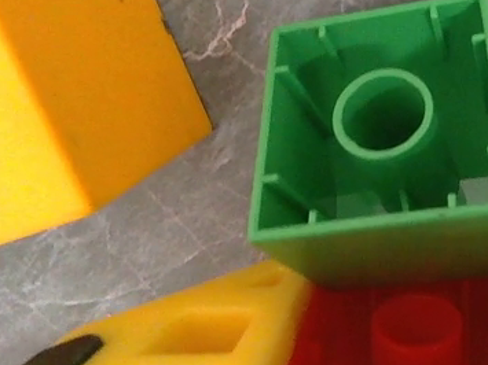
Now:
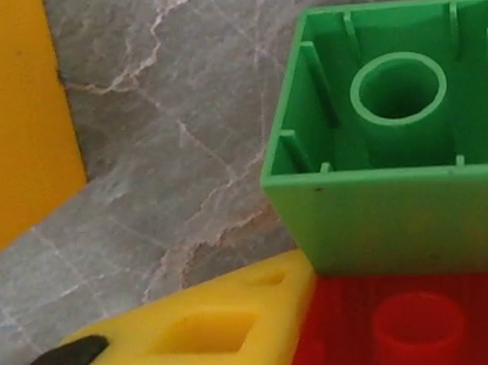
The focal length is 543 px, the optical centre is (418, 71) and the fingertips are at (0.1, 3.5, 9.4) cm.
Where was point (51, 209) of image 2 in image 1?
[159, 176]
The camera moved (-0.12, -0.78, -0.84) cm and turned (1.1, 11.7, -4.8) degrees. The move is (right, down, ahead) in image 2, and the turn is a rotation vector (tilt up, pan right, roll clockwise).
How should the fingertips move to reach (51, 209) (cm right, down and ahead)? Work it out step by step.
In image 1: (159, 176)
Lens distortion: small
Without the rotation = (159, 176) rotated by (-1.1, -11.7, 4.8) degrees = (-6, 172)
Parallax in x = -6 - 51 = -57 px
Pixels from centre = -6 - 418 = -424 px
Depth = (focal length * move right - pixels from centre * move ahead) / parallax = (543 * (-0.12) - (-424) * (-0.84)) / (-57) = (-65.16 - 356.16) / (-57) = -421.32 / (-57) = 7.4 cm
Right of the camera = (x - centre x) * depth / focal length = (51 - 418) * 7.4 / 543 = -5.0 cm
Down from the camera = (y - centre y) * depth / focal length = (209 - 71) * 7.4 / 543 = 1.9 cm
From the fingertips = (right, down, depth) - fingertips = (-5.0, 1.9, 7.4) - (0.1, 3.5, 9.4) = (-5.1, -1.6, -2.0) cm
Between the fingers? no
